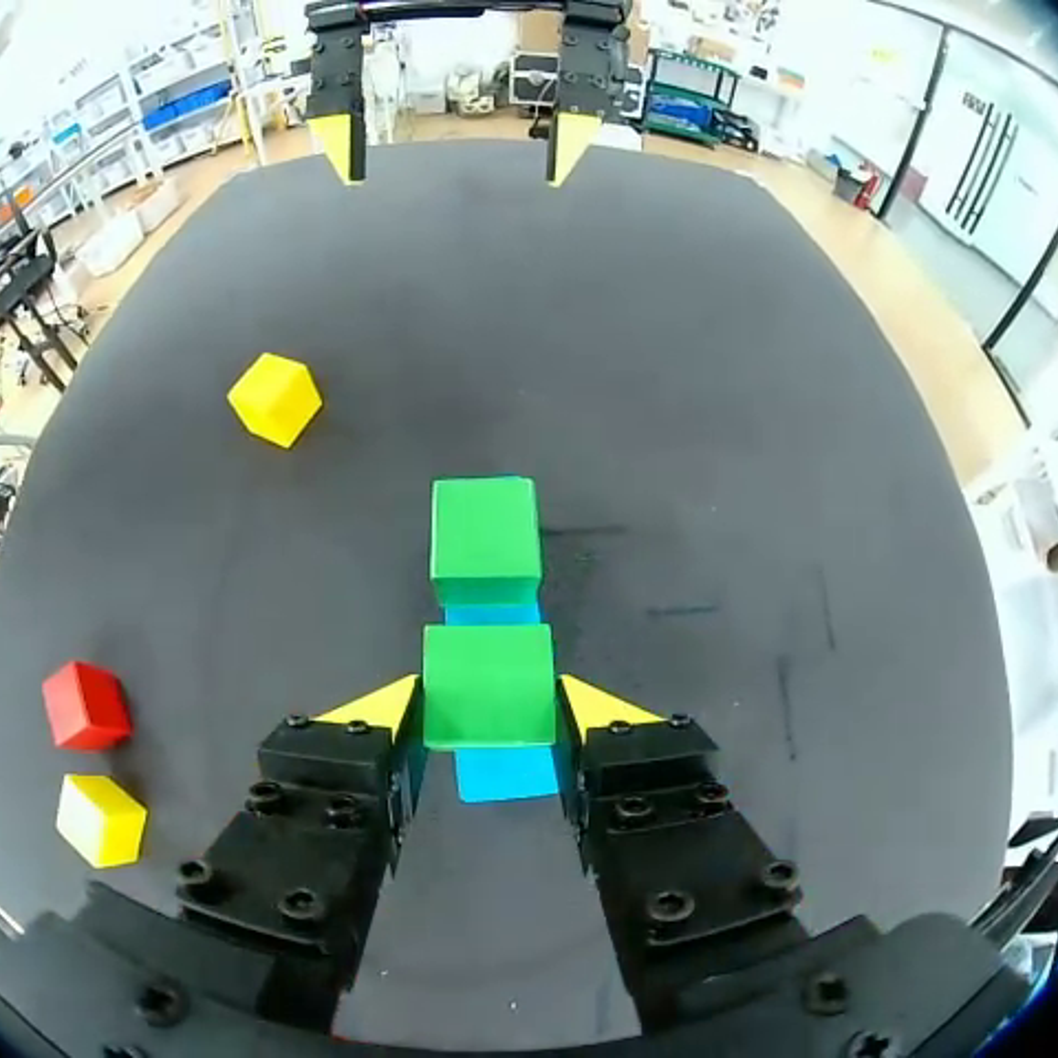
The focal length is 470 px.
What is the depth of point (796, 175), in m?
2.495
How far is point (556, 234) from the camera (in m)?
0.302
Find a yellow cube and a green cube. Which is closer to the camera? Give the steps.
Yellow cube: at (274, 397), depth ≈ 18.7 cm
Green cube: at (488, 673), depth ≈ 9.8 cm
Compare the depths: 9.8 < 18.7
Closer: green cube
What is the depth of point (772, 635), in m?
0.170
